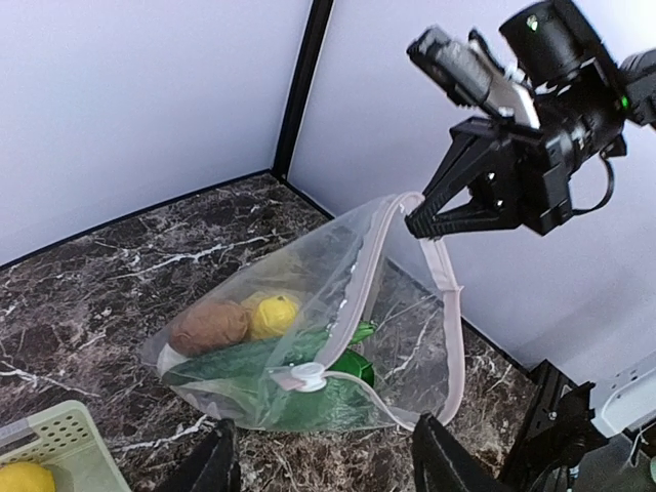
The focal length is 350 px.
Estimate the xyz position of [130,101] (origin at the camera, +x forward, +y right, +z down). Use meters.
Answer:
(0.470, -0.299, -0.230)

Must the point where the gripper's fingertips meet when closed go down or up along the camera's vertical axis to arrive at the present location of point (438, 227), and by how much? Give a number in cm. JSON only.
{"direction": "up", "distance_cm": 6.8}

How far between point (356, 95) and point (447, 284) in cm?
52.2

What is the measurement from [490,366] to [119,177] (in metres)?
0.707

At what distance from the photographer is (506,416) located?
0.447 metres

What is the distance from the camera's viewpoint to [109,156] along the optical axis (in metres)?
0.496

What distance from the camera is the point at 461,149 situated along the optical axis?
222mm

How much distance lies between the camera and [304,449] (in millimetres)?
360

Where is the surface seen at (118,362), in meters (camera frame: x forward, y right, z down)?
(0.373, -0.250, 0.143)

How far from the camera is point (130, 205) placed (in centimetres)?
58.5

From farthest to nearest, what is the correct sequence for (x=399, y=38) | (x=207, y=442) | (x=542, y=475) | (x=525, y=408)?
(x=399, y=38), (x=525, y=408), (x=542, y=475), (x=207, y=442)

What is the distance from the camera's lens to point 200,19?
46.5 cm

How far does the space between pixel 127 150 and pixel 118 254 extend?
17.6cm

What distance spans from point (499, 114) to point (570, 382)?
0.594 meters

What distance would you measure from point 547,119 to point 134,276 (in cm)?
53.3

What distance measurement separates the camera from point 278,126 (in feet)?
2.501

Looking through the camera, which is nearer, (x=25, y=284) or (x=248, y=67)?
(x=25, y=284)

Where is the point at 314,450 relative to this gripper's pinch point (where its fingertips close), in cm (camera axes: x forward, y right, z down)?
(27.0, -0.9, 18.2)

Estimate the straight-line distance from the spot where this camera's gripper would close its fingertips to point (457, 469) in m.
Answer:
0.042

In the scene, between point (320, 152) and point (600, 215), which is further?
point (320, 152)

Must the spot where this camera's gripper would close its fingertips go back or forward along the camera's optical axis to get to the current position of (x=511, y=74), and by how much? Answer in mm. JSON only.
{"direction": "forward", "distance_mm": 83}

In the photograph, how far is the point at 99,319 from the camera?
1.336ft

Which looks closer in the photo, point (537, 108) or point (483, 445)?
point (537, 108)

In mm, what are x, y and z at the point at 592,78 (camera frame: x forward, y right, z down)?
(192, 210, -130)

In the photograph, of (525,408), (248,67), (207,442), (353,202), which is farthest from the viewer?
(353,202)

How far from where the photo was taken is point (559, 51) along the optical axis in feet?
0.599

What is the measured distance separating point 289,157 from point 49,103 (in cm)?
54.8
